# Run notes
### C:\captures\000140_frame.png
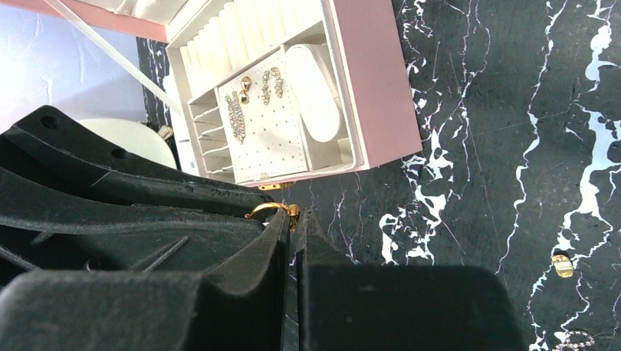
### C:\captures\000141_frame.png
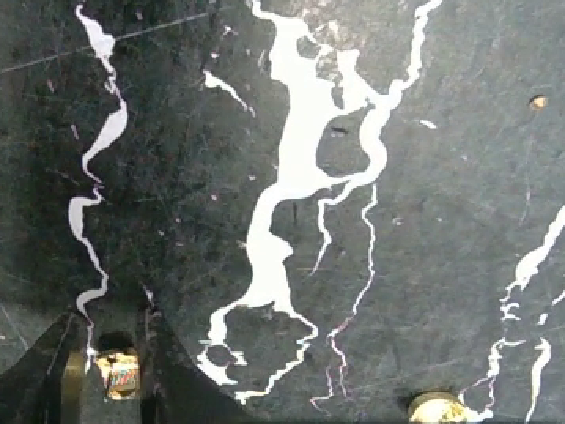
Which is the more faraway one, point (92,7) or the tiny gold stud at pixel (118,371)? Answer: The tiny gold stud at pixel (118,371)
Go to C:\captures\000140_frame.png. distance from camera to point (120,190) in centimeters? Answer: 15.2 cm
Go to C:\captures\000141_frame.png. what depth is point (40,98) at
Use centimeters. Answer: 11.4 cm
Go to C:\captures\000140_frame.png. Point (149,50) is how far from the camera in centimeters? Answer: 59.4 cm
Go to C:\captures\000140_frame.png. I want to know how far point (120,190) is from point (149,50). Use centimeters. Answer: 53.8 cm
